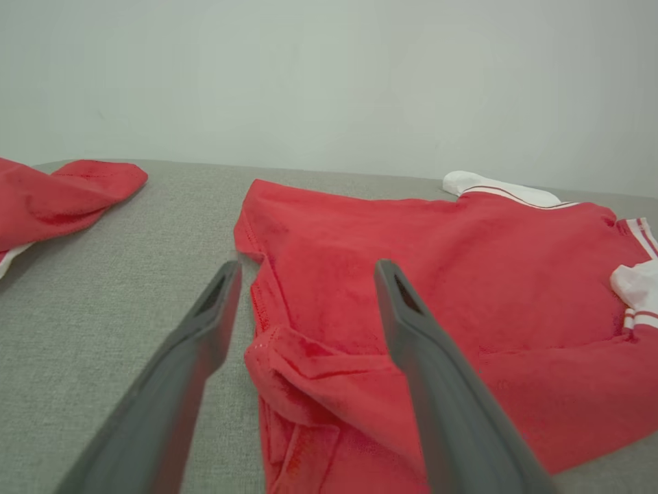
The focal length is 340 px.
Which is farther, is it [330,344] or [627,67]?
[627,67]

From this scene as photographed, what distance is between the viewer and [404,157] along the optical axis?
59.2 cm

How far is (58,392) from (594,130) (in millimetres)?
812

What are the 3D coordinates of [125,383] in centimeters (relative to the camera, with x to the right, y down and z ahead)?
(-10.4, 6.9, 16.1)

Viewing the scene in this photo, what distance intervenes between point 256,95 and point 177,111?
12.6 centimetres

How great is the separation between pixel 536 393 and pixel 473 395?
14.4 cm

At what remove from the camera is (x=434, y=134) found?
0.578 metres

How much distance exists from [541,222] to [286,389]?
0.976 feet

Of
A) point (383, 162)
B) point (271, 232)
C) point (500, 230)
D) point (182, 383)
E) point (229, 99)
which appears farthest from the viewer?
point (383, 162)

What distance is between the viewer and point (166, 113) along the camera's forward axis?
0.494 metres

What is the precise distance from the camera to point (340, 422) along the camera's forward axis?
0.158 m

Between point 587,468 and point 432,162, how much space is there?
511 mm

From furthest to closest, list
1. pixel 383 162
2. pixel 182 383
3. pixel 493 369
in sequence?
1. pixel 383 162
2. pixel 493 369
3. pixel 182 383

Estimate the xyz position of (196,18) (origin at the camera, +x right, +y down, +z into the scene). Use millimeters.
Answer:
(-184, -317, 434)

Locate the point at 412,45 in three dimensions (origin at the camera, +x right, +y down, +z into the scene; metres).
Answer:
(0.124, -0.300, 0.495)

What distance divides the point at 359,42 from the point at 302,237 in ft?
1.263

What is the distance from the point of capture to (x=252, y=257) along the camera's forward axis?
0.242 m

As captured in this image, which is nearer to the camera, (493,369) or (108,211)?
(493,369)

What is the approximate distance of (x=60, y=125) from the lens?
0.477m

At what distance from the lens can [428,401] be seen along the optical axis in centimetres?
7.0

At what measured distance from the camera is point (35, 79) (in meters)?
0.437

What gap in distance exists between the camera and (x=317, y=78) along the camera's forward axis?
500 millimetres

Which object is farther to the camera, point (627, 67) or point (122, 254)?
point (627, 67)
